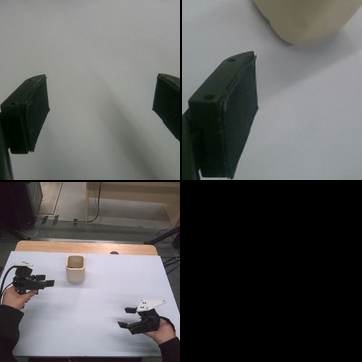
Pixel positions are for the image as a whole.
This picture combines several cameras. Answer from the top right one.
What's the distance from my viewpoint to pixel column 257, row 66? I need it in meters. around 0.218 meters
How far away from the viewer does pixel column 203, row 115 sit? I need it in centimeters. around 7.6 centimeters
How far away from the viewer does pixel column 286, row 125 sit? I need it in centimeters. around 20.3 centimeters
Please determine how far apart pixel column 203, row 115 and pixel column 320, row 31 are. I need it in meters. around 0.164 meters
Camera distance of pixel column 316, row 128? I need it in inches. around 8.2 inches
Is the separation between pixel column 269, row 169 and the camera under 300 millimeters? yes
